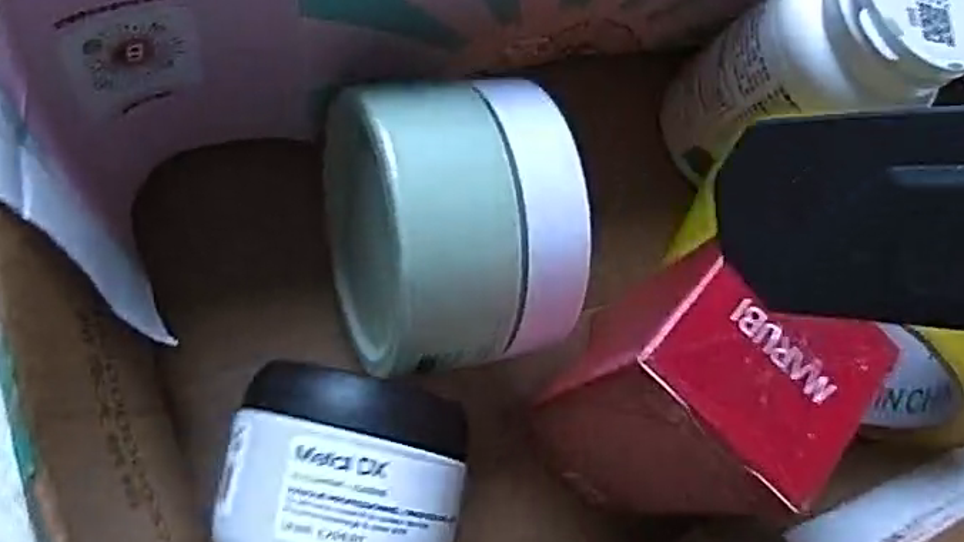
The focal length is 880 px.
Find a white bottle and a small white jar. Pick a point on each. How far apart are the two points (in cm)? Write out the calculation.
White bottle: pixel (877, 23), depth ≈ 16.1 cm
Small white jar: pixel (338, 499), depth ≈ 16.8 cm
Gap in the image plane ≈ 14.7 cm
Depth gap = 16.8 - 16.1 = 0.7 cm
Total distance = √(gap in the image plane² + depth gap²) = √(14.7² + 0.7²) = 14.7 cm
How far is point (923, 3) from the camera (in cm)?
16.2
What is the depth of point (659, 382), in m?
0.140
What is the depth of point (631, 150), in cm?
24.6
